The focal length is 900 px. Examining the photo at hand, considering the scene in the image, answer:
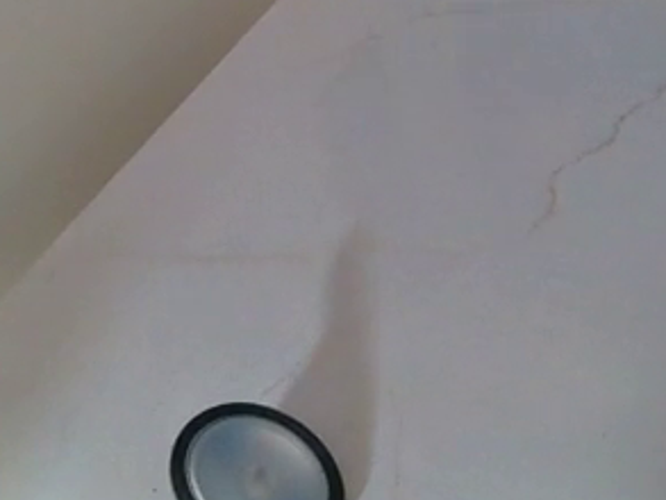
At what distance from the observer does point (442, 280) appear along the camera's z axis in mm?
287

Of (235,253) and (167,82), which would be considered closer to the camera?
(235,253)

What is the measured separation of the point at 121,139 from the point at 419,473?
260 mm

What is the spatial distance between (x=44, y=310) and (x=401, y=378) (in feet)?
0.463

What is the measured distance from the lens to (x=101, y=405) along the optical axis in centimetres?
28.5

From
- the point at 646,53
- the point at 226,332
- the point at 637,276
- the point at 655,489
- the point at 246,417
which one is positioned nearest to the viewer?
the point at 655,489

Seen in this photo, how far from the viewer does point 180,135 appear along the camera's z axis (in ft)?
1.275

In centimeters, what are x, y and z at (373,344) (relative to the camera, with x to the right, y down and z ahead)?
(1.2, 2.8, 27.5)

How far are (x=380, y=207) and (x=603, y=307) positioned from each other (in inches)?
3.47

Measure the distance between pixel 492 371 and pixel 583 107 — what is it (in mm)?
122

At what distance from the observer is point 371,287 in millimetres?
292

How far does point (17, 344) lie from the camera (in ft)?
1.037

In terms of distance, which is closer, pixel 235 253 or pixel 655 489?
pixel 655 489

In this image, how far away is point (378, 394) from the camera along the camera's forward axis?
26.1cm

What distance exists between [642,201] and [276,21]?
0.725ft

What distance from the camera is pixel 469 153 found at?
12.93 inches

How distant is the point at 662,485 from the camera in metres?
0.222

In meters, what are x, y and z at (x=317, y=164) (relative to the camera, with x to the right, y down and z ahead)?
(-0.007, -0.034, 0.347)

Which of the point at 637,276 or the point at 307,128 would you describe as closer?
the point at 637,276

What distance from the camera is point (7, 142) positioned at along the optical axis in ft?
1.242

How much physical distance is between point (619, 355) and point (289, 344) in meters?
0.097

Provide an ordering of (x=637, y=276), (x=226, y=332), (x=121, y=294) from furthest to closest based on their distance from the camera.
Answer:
(x=121, y=294), (x=226, y=332), (x=637, y=276)

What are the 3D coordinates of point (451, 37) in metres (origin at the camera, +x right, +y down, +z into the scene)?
(0.051, -0.093, 0.388)
